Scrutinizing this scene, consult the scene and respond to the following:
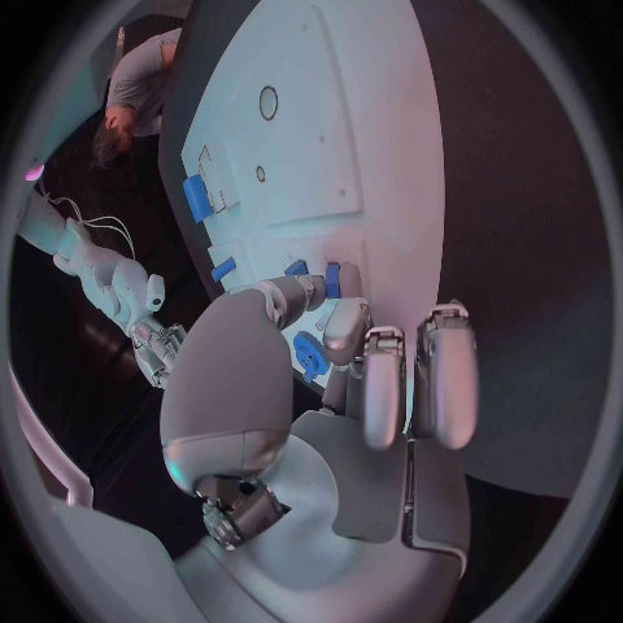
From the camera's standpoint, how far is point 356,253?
0.407 feet

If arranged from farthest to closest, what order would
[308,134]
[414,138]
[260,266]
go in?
1. [260,266]
2. [308,134]
3. [414,138]

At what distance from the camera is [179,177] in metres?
0.303

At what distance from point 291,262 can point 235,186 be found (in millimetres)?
108

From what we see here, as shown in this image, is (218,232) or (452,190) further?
(218,232)

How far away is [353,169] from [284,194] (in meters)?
0.064

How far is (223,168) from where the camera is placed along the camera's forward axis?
6.45 inches

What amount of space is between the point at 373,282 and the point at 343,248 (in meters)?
0.031

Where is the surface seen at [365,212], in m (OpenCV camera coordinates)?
(0.034, -0.053, 0.107)

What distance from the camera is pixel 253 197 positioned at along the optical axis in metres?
0.164

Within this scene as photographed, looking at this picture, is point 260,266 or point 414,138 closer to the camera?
point 414,138

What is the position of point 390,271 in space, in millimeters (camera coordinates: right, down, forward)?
(54, -23, 117)

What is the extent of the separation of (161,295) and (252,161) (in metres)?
0.311

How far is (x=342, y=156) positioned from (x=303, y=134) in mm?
32

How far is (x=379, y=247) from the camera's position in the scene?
0.114 metres

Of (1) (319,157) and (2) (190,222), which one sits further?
(2) (190,222)

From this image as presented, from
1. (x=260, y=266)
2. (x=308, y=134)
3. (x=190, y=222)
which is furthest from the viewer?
(x=190, y=222)

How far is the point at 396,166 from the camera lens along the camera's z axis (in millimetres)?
80

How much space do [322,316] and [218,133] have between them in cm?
21.4

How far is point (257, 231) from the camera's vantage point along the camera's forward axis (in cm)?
19.6

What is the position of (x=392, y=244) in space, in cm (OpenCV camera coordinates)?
(5.2, -3.6, 10.7)

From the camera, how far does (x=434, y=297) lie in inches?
4.11

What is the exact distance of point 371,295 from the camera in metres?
0.138
